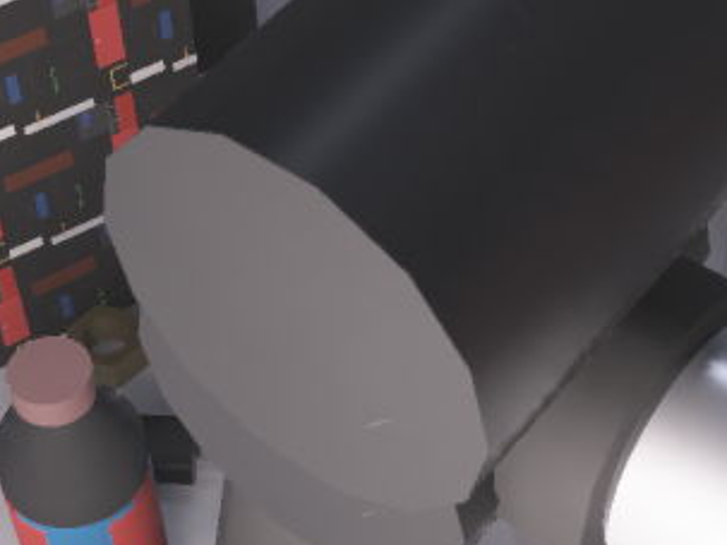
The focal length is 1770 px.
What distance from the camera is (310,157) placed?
29.6cm

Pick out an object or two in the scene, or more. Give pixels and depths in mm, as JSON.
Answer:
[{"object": "nut", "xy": [111, 330], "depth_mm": 804}]

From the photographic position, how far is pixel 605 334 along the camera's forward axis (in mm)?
347

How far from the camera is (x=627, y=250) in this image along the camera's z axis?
32.8cm

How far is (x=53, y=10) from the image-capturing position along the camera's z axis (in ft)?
2.223

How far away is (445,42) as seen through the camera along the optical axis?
0.313m

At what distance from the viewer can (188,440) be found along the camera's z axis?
0.753 metres

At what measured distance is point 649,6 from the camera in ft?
1.080
